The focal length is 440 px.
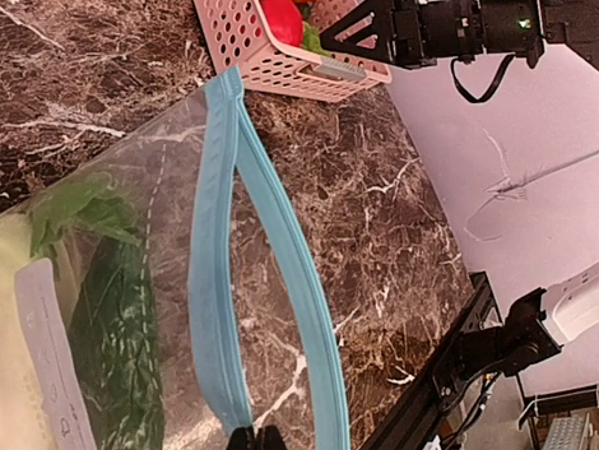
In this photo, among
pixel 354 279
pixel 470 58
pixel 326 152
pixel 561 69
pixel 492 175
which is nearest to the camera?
pixel 470 58

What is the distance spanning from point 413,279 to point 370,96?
0.891 feet

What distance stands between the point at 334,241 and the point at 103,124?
253 mm

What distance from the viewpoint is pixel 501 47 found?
35.0 cm

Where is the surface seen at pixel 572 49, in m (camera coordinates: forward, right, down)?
(0.309, 0.242, -0.147)

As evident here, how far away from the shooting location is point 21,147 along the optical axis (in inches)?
9.54

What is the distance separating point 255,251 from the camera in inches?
14.37

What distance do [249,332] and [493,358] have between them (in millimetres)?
354

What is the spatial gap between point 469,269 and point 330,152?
0.41 m

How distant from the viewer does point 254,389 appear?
0.32 meters

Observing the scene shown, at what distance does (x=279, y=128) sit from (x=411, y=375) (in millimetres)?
314

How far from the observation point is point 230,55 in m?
0.38

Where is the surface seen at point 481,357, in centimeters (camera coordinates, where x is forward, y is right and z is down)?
(52.8, 24.2, 17.3)

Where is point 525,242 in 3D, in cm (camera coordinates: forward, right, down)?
(68.6, 39.0, 3.2)

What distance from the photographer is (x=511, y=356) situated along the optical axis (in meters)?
0.49

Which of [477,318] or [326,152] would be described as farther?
[477,318]

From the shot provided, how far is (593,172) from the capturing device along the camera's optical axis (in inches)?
23.19

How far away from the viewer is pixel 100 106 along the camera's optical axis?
0.971 feet

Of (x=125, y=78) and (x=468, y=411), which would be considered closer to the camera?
(x=125, y=78)

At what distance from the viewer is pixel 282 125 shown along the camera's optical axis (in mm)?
447

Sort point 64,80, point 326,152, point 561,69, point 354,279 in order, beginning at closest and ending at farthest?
point 64,80, point 354,279, point 326,152, point 561,69

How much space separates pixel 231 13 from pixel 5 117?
8.76 inches

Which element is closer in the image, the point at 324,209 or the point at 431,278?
the point at 324,209
